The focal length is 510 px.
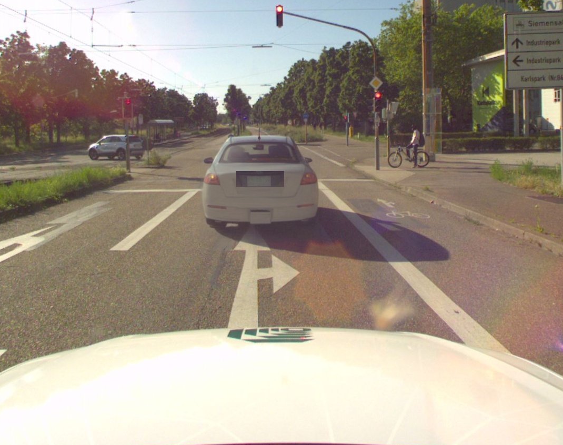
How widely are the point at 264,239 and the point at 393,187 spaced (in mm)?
7937

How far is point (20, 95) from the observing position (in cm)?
5467

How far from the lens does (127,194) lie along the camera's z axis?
13368mm

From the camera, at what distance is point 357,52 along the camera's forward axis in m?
53.9

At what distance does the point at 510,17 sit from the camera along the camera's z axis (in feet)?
37.9

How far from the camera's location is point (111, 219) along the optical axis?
9.38m

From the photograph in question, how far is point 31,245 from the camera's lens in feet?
23.6

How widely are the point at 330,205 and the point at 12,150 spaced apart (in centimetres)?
5285

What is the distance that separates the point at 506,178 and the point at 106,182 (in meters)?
11.9

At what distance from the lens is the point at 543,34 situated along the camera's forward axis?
11.6m

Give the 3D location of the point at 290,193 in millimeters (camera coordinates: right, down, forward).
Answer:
(125, -458, 7841)

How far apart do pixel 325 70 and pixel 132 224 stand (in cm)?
7188

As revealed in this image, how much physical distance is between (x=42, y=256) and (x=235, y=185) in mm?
2810

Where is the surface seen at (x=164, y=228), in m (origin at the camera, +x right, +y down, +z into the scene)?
(-1.92, 0.07, 8.42)

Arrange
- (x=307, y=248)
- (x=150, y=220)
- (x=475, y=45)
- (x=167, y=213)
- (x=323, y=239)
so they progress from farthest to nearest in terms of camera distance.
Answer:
(x=475, y=45) → (x=167, y=213) → (x=150, y=220) → (x=323, y=239) → (x=307, y=248)

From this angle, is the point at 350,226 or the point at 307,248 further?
the point at 350,226

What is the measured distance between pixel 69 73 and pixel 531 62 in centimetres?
6495

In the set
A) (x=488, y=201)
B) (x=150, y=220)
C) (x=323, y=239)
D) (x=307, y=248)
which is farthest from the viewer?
(x=488, y=201)

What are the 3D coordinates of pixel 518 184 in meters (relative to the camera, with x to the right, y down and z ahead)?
(6.23, -1.03, 13.75)

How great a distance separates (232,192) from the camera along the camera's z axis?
25.5 feet

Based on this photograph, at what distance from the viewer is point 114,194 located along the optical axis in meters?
13.2

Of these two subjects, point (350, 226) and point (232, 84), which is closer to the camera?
point (350, 226)

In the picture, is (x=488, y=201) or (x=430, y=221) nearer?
(x=430, y=221)
